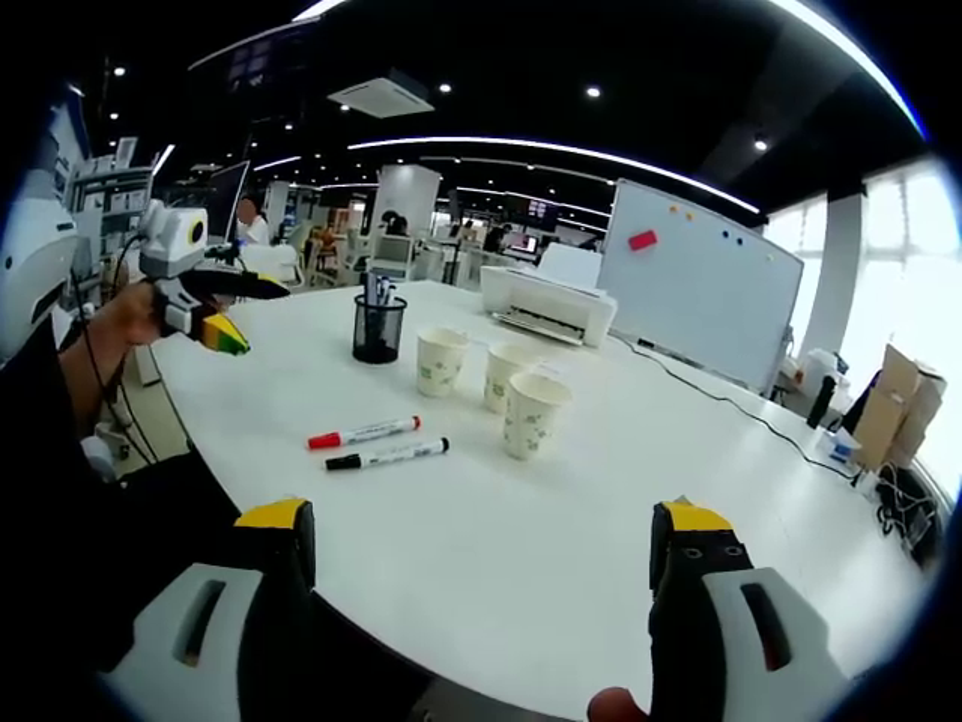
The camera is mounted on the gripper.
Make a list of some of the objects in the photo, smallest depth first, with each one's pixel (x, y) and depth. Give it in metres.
1. white paper cup: [534, 400]; 0.318 m
2. black marker: [441, 445]; 0.330 m
3. red marker: [378, 430]; 0.331 m
4. white paper cup: [505, 360]; 0.405 m
5. white paper cup: [441, 351]; 0.409 m
6. black mesh pen holder: [378, 328]; 0.479 m
7. white printer: [532, 301]; 0.947 m
8. whiteboard: [692, 282]; 1.003 m
9. red whiteboard eraser: [642, 241]; 1.042 m
10. black computer monitor: [523, 211]; 3.132 m
11. white office chair: [393, 256]; 3.313 m
12. white office chair: [429, 262]; 3.800 m
13. white office chair: [343, 276]; 4.103 m

